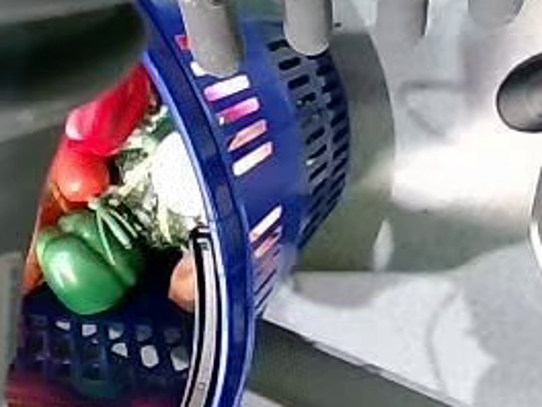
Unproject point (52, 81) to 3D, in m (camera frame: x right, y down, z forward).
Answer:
(-0.019, -0.011, 0.061)

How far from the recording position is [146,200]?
1.848 feet

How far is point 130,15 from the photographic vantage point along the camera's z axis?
0.072 m

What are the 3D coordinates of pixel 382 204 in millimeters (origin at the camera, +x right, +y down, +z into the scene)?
(130, 1, 738)

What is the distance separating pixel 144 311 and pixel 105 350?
4.3cm

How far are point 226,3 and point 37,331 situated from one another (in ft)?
1.682

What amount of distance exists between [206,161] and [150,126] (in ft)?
0.637

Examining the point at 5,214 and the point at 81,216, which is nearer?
the point at 5,214

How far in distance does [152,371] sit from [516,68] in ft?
1.395

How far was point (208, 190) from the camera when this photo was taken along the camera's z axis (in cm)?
33.7

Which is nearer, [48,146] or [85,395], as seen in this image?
[48,146]

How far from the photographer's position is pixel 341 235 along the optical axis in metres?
0.779

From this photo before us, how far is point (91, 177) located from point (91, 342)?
13.9cm

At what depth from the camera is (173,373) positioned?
1.664 feet

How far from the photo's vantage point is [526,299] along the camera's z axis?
0.694 metres

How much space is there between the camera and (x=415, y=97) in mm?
676

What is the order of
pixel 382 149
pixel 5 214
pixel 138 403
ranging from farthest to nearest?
pixel 382 149 → pixel 138 403 → pixel 5 214

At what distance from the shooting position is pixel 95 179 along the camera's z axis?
55.4 centimetres

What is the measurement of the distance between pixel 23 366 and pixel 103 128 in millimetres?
206

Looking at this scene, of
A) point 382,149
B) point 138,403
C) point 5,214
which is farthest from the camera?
point 382,149

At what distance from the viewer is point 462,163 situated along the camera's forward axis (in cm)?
67.5

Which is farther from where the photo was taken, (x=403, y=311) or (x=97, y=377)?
(x=403, y=311)

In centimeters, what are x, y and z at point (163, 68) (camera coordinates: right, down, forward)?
(-5.3, -6.8, 33.4)
